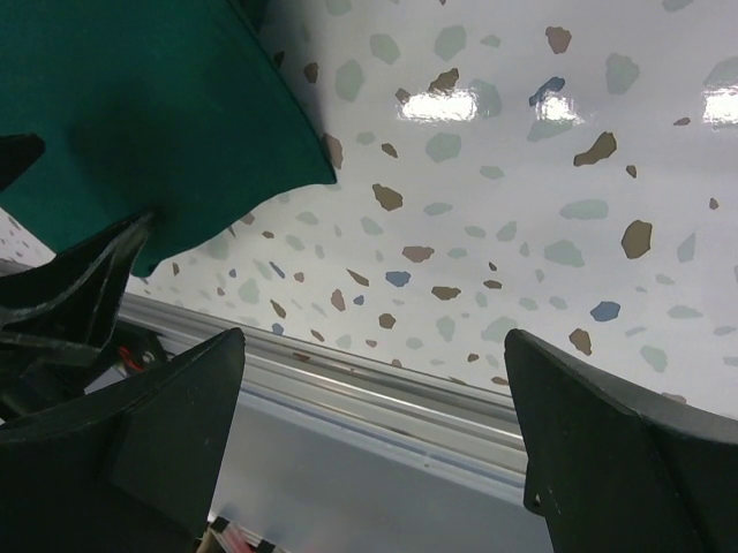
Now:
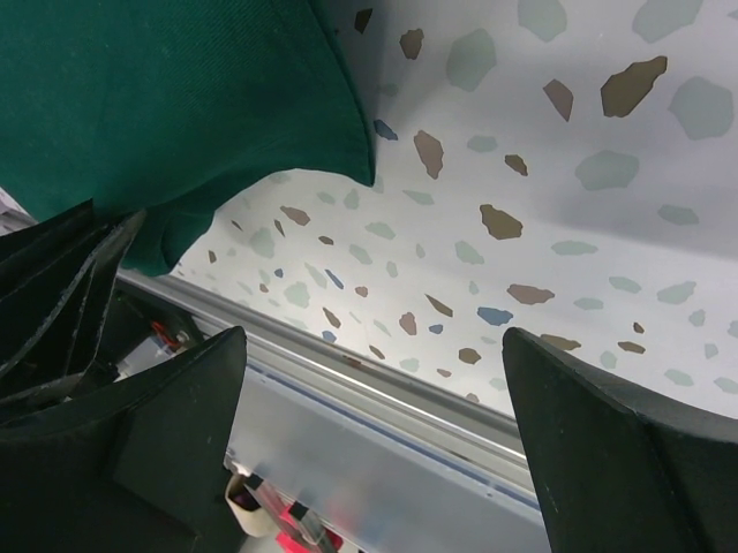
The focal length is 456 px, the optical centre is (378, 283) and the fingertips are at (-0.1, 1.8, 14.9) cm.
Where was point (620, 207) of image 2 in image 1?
[458, 172]
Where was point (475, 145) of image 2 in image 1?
[361, 139]
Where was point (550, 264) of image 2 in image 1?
[426, 225]
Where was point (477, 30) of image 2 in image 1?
[350, 60]
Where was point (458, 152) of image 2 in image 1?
[351, 146]
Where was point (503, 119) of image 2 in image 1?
[375, 118]
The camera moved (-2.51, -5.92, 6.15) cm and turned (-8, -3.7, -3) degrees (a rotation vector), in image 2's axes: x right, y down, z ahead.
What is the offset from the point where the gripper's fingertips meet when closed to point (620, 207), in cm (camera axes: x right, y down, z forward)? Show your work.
In image 1: (458, 172)
Lens distortion: small
With the camera's turn undone = (458, 172) rotated by (8, 3.7, 3) degrees = (501, 105)
Disparity in x = 501 - 620 = -119 px
Pixels from centre = 501 - 378 = 123 px
Depth = (focal length * move right - pixels from centre * move ahead) / disparity = (456 * (-2.51) - 123 * 6.15) / (-119) = (-1144.56 - 756.45) / (-119) = -1901.01 / (-119) = 16.0 cm
Right of the camera = (x - centre x) * depth / focal length = (620 - 378) * 16.0 / 456 = 8.5 cm
Down from the camera = (y - centre y) * depth / focal length = (207 - 283) * 16.0 / 456 = -2.7 cm
Offset = (right, down, depth) - fingertips = (8.5, -2.7, 16.0) - (-0.1, 1.8, 14.9) = (8.6, -4.5, 1.1) cm
Between the fingers? no
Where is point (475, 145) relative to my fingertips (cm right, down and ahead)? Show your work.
In image 1: (361, 139)
Lens distortion: small
With the camera's turn undone = (361, 139) rotated by (8, 3.7, 3) degrees = (400, 65)
Disparity in y = 65 - 145 = -80 px
Pixels from centre = 65 - 283 = -218 px
Depth = (focal length * move down - pixels from centre * move ahead) / disparity = (456 * (-5.92) - (-218) * 6.15) / (-80) = (-2699.52 - (-1340.7)) / (-80) = -1358.82 / (-80) = 17.0 cm
Right of the camera = (x - centre x) * depth / focal length = (475 - 378) * 17.0 / 456 = 3.6 cm
Down from the camera = (y - centre y) * depth / focal length = (145 - 283) * 17.0 / 456 = -5.1 cm
Offset = (right, down, depth) - fingertips = (3.6, -5.1, 17.0) - (-0.1, 1.8, 14.9) = (3.7, -6.9, 2.1) cm
Between the fingers? no
